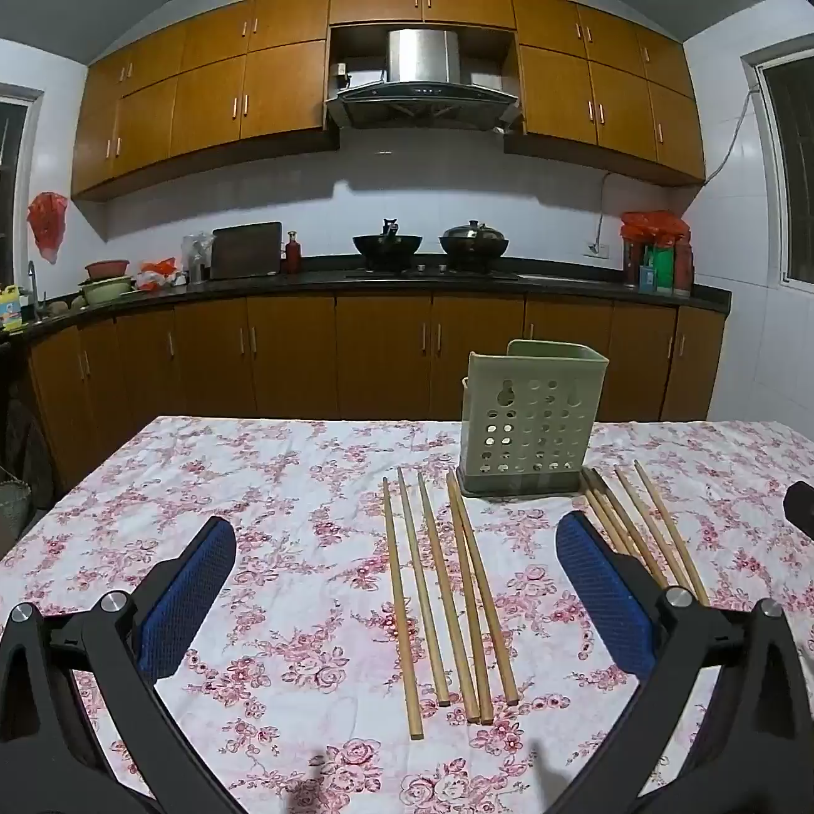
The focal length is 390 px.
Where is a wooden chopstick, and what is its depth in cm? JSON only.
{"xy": [413, 707], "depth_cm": 17.1}
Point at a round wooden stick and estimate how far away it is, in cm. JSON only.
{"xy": [465, 679], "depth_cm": 18.8}
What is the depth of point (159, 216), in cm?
185.5
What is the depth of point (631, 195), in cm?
174.5
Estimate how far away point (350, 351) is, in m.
1.56
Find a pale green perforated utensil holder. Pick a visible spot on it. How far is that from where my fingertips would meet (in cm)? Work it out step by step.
Where the fingertips would meet: at (396, 507), depth ≈ 13.1 cm
Pale green perforated utensil holder: at (531, 402), depth ≈ 33.9 cm
Ahead = object depth − fingertip depth = 33.9 − 13.1 = 20.8 cm
Right of the fingertips ≈ 12.3 cm
Down from the fingertips ≈ -3.8 cm
Distance = √(ahead² + right² + down²) = √(20.8² + 12.3² + (-3.8)²) = 24.5 cm
